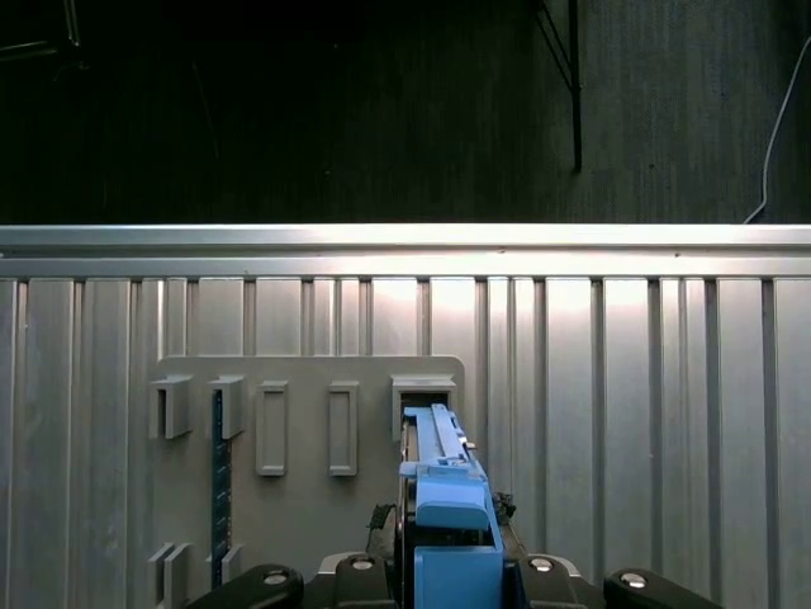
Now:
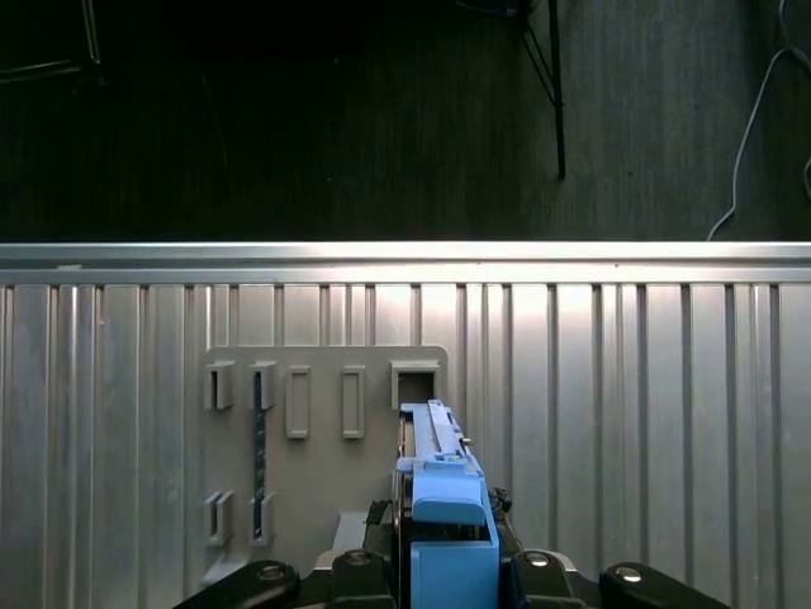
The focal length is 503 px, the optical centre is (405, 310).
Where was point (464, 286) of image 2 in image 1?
[485, 280]
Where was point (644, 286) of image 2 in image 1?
[714, 280]
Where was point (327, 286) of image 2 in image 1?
[311, 280]
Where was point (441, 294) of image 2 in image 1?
[456, 291]
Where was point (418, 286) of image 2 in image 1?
[427, 280]
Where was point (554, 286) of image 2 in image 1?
[600, 280]
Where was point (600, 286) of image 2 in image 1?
[657, 280]
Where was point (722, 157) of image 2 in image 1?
[752, 149]
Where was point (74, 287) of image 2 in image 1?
out of view
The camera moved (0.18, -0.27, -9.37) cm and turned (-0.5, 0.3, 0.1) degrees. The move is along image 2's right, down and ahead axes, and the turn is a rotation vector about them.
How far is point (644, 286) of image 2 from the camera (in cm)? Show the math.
In image 1: (714, 280)
Lens distortion: small
Corrected for the turn = (714, 280) rotated by (0.5, -0.3, -0.1) degrees = (710, 275)
Disparity in x = 710 − 644 = 66 px
Pixels from centre = 710 − 405 = 305 px
Depth = (focal length × move right − pixels from centre × move ahead) ÷ disparity = (503 × 0.18 − 305 × (-9.37)) ÷ 66 = (90.54 − (-2857.85)) ÷ 66 = 2948.39 ÷ 66 = 44.7 cm
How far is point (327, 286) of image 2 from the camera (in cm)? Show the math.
In image 1: (311, 280)
Lens distortion: small
Corrected for the turn = (311, 280) rotated by (0.5, -0.3, -0.1) degrees = (308, 276)
Disparity in x = 308 − 327 = -19 px
Pixels from centre = 308 − 405 = -97 px
Depth = (focal length × move right − pixels from centre × move ahead) ÷ disparity = (503 × 0.18 − (-97) × (-9.37)) ÷ (-19) = (90.54 − 908.89) ÷ (-19) = -818.35 ÷ (-19) = 43.1 cm
